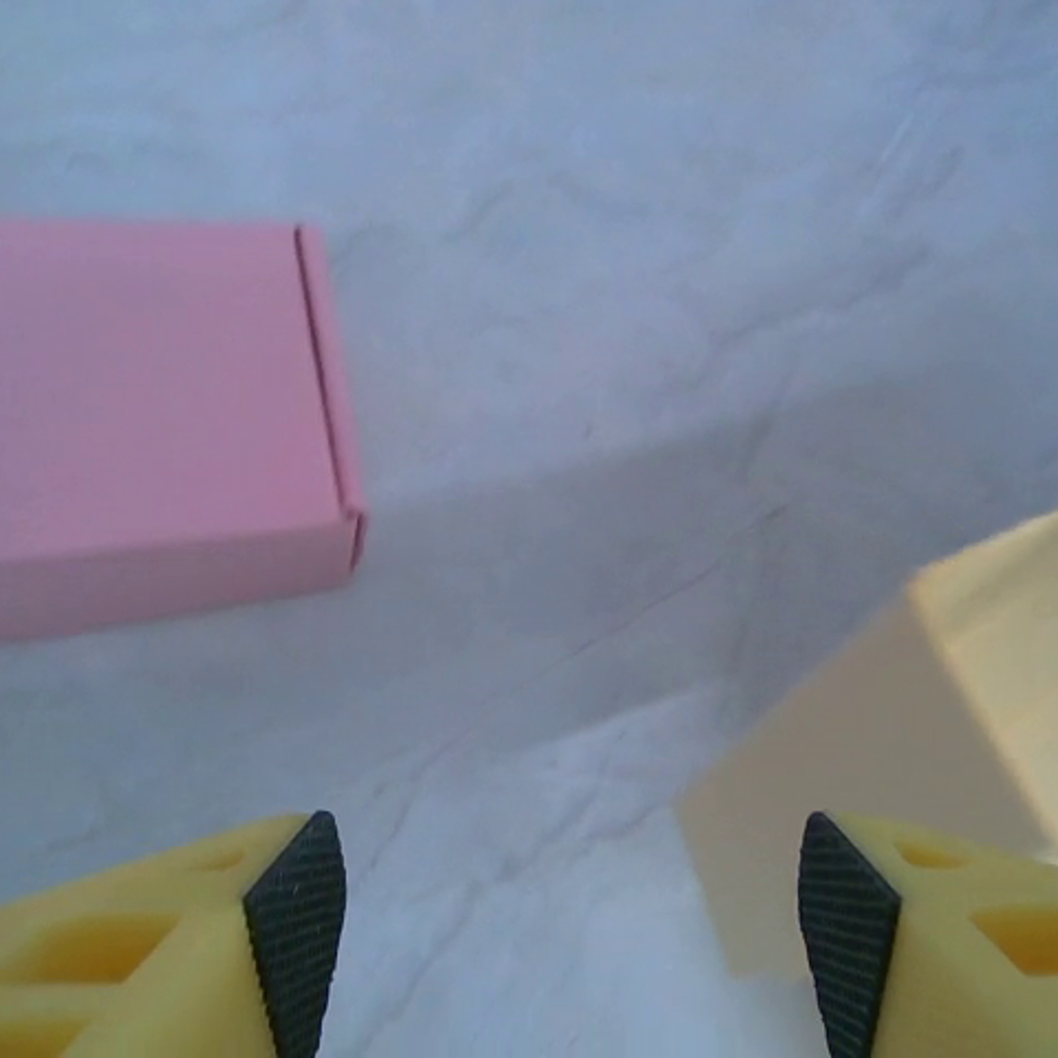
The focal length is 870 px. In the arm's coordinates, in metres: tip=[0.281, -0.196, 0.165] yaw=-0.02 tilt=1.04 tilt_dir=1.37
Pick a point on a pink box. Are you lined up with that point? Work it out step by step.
Pink box: at (113, 439)
Going straight down, the gripper lands at: (395, 978)
Error right in the picture ≈ -0.086 m
Error up in the picture ≈ 0.114 m
Picture right, in the arm's axes = (cos(yaw), sin(yaw)) = (cos(-0.02), sin(-0.02)) = (1.000, -0.020)
Picture up, in the arm's axes = (-sin(yaw), cos(yaw)) = (0.020, 1.000)
Move = error right × picture right + error up × picture up = -0.086 × (1.000, -0.020) + 0.114 × (0.020, 1.000) = (-0.084, 0.116) m
Goal = tip + move = (0.281, -0.196) + (-0.084, 0.116) = (0.197, -0.080) m
Distance to move = √((-0.084)² + 0.116²) = 0.143 m
Lined up (within 0.02 m)? 0.143 ≥ 0.02, so no
